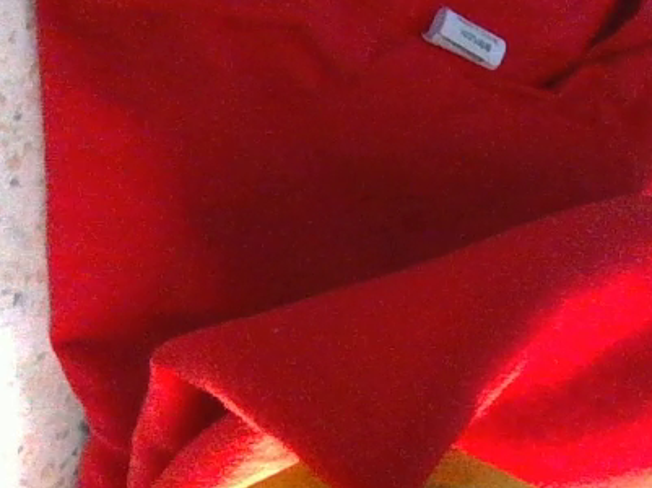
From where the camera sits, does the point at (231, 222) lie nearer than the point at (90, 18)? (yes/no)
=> No
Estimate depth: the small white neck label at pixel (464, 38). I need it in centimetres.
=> 19.6
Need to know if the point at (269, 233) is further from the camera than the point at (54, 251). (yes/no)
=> Yes
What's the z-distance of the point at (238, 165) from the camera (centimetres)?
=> 17.0
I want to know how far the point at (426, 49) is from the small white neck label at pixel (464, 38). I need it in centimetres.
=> 1.4
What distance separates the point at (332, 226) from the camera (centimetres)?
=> 19.1
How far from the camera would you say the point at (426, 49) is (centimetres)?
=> 19.3
